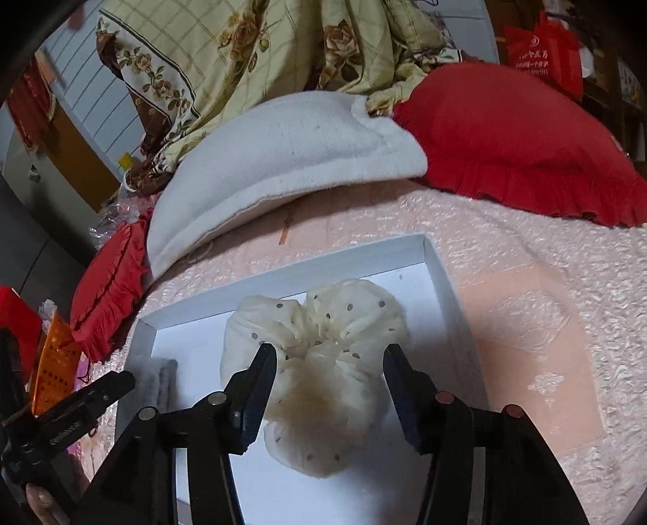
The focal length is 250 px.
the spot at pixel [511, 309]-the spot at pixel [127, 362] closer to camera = The spot at pixel [511, 309].
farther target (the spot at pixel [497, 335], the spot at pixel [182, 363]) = The spot at pixel [182, 363].
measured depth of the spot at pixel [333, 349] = 0.143 metres.
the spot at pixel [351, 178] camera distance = 0.206 metres.
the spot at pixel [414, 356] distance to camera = 0.153 metres.
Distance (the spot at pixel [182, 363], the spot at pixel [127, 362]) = 0.087 metres.
